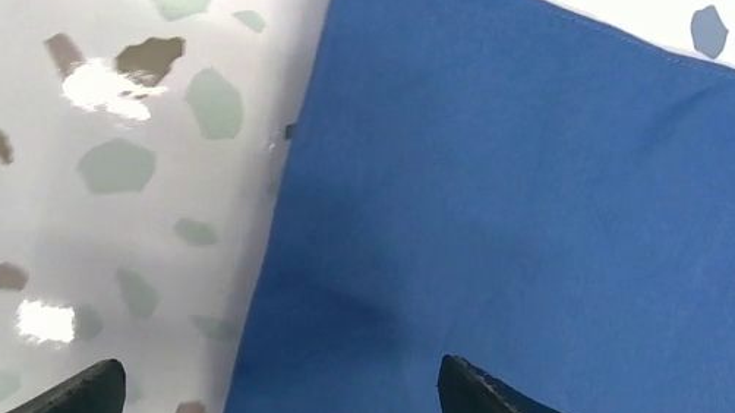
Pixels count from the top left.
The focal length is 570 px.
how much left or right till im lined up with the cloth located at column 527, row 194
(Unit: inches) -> From here, 2.9 inches right.
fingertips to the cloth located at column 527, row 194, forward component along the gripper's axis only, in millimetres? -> Close to 52 millimetres.
